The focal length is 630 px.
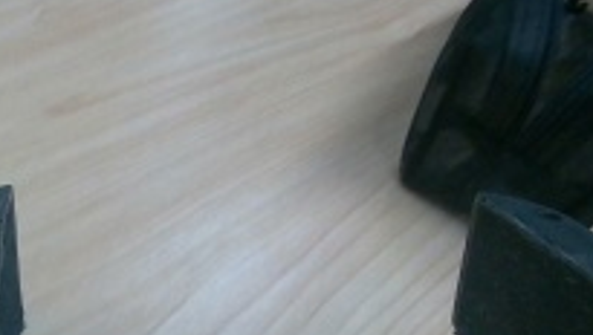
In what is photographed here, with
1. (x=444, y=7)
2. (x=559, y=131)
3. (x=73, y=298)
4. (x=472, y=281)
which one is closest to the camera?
(x=472, y=281)

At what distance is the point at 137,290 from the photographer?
176 mm

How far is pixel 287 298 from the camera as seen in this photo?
0.187 m

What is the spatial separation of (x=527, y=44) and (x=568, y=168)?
0.123 feet

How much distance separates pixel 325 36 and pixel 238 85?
0.060 m

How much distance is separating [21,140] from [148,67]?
0.216 ft

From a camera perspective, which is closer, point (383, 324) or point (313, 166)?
point (383, 324)

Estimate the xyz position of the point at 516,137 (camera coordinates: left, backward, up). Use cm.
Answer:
(-6.3, -19.9, 0.8)

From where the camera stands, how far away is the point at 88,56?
0.828ft

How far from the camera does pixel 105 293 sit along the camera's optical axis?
172 millimetres

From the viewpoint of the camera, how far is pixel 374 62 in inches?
11.48

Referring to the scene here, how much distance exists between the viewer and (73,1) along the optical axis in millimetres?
280

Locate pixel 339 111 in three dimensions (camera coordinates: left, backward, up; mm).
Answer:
(-16, -259, 22)

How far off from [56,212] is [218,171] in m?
0.058

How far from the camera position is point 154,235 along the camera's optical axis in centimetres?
19.2

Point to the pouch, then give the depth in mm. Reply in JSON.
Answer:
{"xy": [585, 82], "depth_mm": 192}

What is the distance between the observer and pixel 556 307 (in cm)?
8.5

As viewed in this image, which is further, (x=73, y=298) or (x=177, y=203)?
(x=177, y=203)
